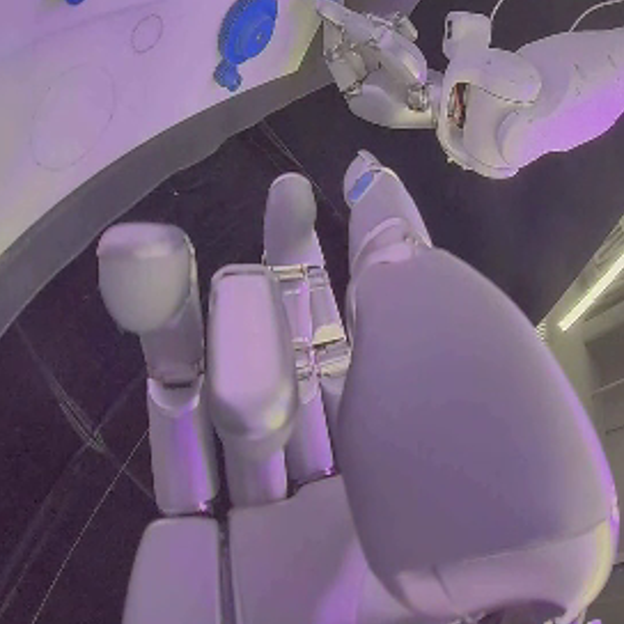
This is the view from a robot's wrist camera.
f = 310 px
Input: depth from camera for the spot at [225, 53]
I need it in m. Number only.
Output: 0.225
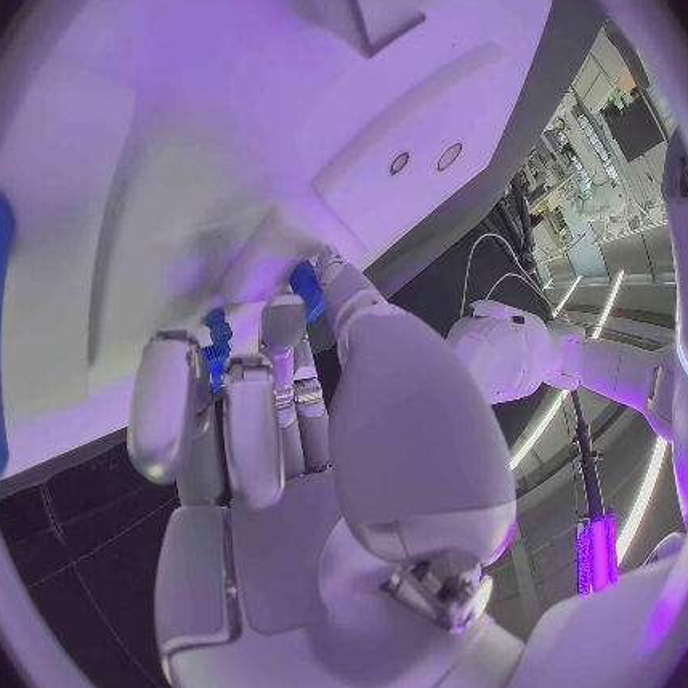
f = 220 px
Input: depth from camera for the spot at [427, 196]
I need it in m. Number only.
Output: 0.158
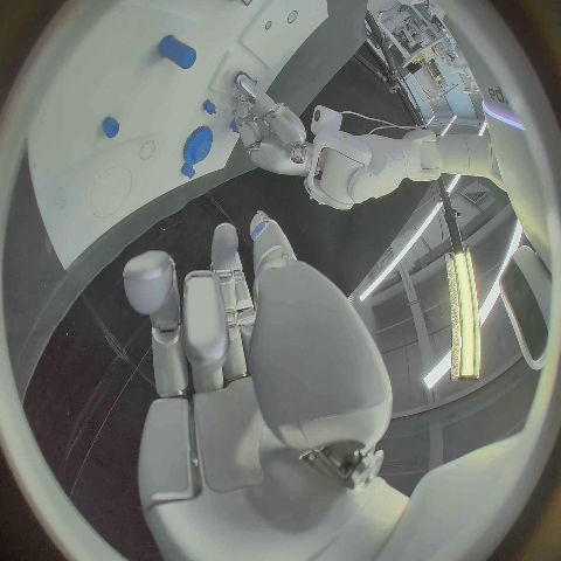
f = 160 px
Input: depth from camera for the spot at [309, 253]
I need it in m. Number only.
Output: 1.156
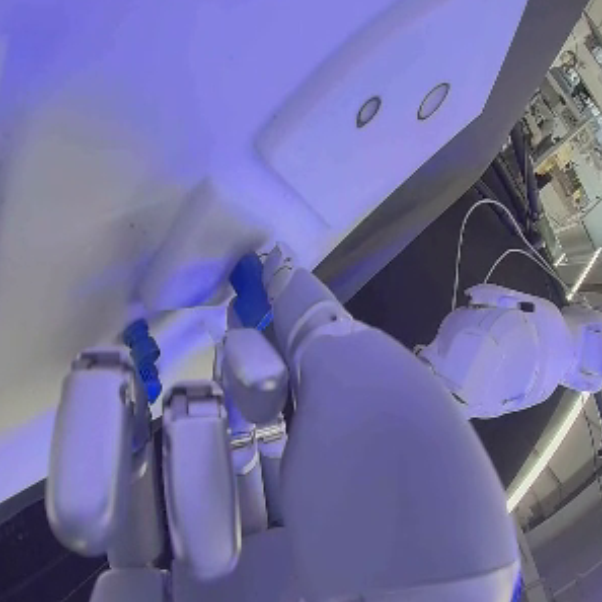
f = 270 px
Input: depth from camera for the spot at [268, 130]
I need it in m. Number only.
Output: 0.089
